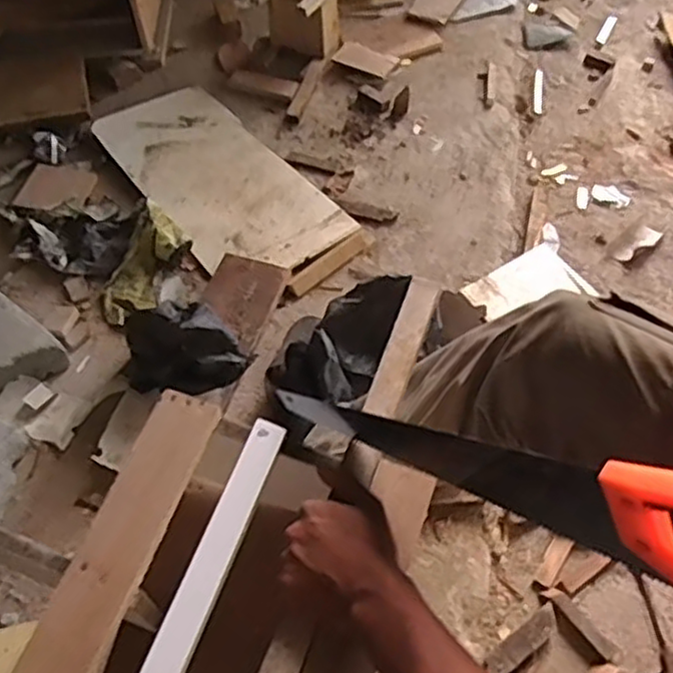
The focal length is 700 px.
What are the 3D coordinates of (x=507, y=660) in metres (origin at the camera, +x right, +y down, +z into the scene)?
(0.212, 0.404, 0.869)

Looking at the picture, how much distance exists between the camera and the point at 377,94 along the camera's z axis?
1.476 metres

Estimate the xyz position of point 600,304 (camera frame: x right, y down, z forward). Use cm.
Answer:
(22.4, -2.6, 60.8)

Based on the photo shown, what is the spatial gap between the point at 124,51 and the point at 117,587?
4.339 feet

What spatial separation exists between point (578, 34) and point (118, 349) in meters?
1.257

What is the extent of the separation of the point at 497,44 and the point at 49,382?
1.168m

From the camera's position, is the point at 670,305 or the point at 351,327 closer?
the point at 351,327

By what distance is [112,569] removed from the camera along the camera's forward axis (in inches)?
21.21

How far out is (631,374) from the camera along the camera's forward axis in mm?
566

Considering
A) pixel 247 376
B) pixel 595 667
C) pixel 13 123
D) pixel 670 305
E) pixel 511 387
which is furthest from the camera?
pixel 13 123

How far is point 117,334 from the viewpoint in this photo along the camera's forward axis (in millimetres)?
1134

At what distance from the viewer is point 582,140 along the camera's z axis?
4.743 ft

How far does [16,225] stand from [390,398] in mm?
934

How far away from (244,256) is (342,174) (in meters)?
0.279

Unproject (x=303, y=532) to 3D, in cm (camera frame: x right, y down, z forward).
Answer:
(-2.5, 14.8, 52.6)

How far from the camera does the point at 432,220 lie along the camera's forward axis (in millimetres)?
1272

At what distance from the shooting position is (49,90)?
1.446 m

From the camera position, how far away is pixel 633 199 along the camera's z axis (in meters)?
1.358

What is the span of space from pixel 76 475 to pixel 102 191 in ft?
1.889

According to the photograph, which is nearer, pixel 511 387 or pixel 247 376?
pixel 511 387

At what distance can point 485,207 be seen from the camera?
4.219 feet

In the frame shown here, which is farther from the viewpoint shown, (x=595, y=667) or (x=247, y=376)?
(x=247, y=376)

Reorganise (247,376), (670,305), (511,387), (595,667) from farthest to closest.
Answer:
(670,305)
(247,376)
(595,667)
(511,387)
